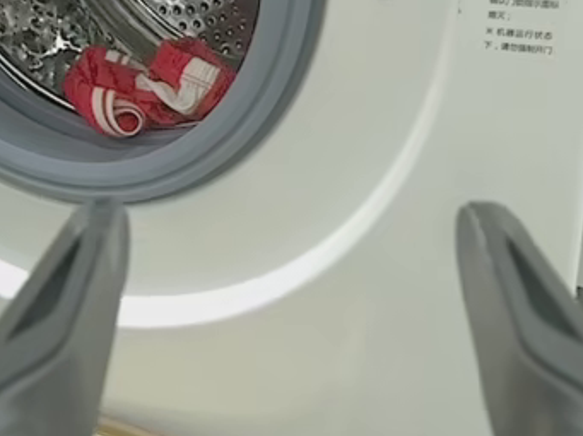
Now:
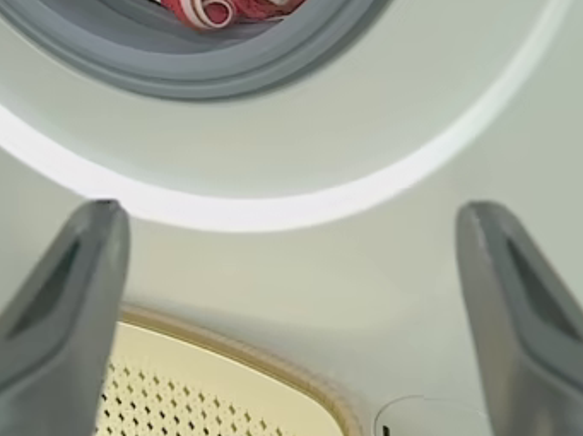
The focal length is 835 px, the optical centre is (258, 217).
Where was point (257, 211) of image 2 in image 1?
[167, 306]
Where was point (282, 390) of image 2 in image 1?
out of view
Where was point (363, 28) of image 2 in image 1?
[258, 141]
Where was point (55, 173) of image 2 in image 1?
out of view
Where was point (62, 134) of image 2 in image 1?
out of view
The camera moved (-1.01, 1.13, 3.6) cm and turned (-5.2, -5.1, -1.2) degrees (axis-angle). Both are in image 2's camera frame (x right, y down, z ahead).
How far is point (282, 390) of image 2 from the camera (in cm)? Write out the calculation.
Same point in image 1: out of view, so can't triangulate
Estimated depth: about 52.2 cm
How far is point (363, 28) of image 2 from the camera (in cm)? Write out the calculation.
Same point in image 1: (258, 141)
Lens distortion: small
Corrected for the turn = (258, 141) rotated by (5.2, 5.1, 1.2) degrees = (335, 64)
Disparity in y = 64 - 28 = 36 px
Pixels from centre = 64 - 217 = -153 px
Depth = (focal length * move down - pixels from centre * move ahead) / disparity = (835 * 1.13 - (-153) * 3.6) / 36 = (943.55 - (-550.8)) / 36 = 1494.35 / 36 = 41.5 cm
